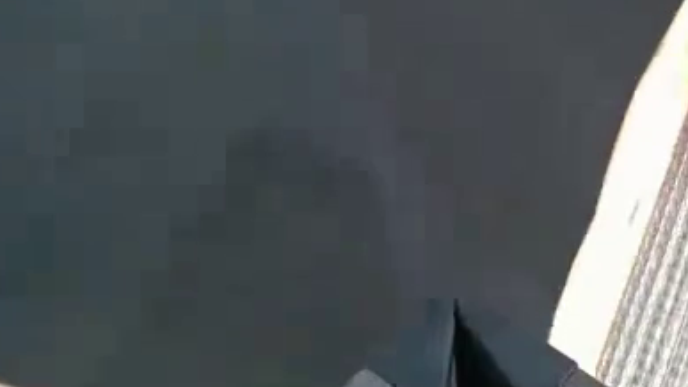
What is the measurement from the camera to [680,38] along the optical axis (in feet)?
0.64

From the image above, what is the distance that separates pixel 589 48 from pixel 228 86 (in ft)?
0.38

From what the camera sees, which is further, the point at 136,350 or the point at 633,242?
the point at 633,242

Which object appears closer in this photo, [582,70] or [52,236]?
[52,236]

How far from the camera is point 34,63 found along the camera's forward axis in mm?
142

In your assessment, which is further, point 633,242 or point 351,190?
point 633,242

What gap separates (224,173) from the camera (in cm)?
15.1

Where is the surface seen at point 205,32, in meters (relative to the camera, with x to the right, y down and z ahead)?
(-0.035, -0.041, 0.153)

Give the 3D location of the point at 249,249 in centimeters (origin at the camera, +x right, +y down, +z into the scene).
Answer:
(-2.4, 1.5, 15.1)

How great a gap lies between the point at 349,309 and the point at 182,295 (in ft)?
0.14

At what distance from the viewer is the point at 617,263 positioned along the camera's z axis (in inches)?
7.11

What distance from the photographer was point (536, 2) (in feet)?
0.59

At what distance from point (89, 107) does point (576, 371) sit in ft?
0.41

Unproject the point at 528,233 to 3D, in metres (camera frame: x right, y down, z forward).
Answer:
(0.057, 0.012, 0.173)

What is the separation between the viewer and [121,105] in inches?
5.76

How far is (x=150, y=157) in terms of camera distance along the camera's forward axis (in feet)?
0.48

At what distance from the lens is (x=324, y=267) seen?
156 mm

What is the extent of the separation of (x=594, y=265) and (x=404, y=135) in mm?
76

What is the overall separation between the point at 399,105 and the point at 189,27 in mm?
59

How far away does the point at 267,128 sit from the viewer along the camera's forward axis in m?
0.15
